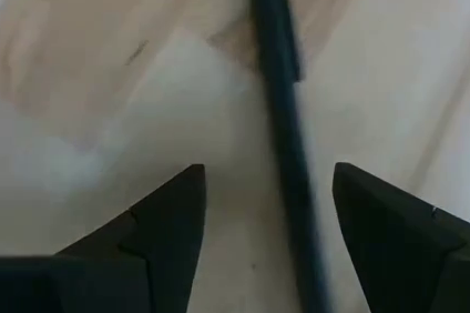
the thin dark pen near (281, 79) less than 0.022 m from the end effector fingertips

No

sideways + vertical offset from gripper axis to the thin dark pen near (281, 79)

Right 0.002 m, then up 0.028 m

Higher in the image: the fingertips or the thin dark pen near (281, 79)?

The thin dark pen near (281, 79)

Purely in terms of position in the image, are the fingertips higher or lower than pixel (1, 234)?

Higher

